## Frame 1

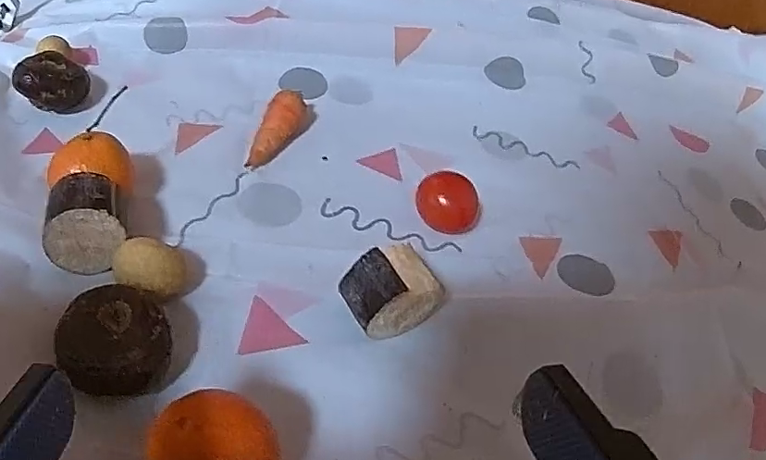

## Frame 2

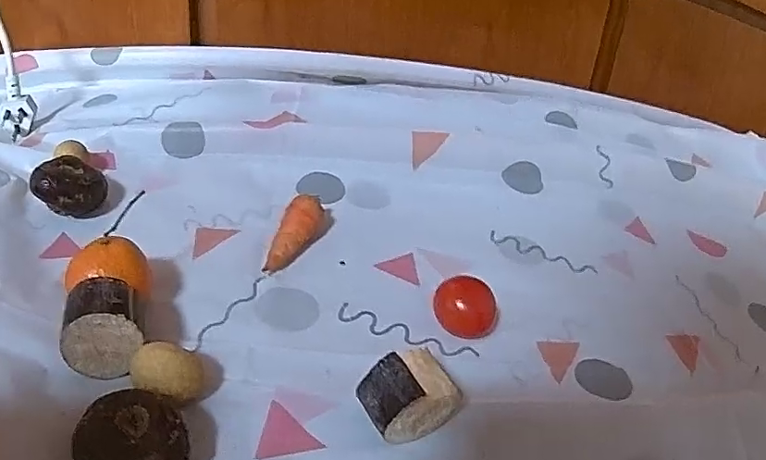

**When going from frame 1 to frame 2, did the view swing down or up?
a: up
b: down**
a

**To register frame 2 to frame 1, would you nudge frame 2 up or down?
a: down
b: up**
b

